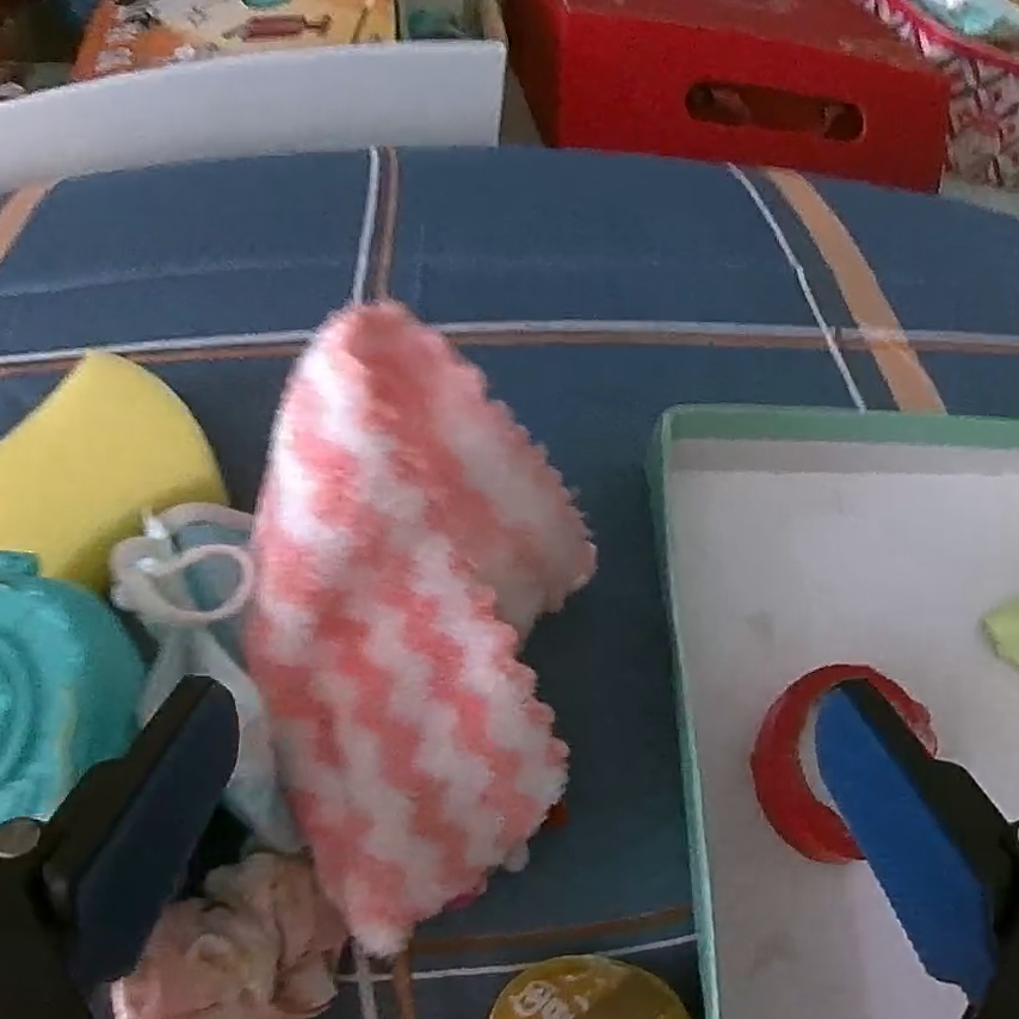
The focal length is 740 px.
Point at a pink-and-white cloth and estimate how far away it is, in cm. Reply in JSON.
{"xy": [405, 638], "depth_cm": 15.2}
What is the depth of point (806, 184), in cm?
37.9
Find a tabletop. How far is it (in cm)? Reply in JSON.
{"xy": [644, 257], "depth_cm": 31.5}
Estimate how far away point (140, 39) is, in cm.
39.1
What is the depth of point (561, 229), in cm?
32.1
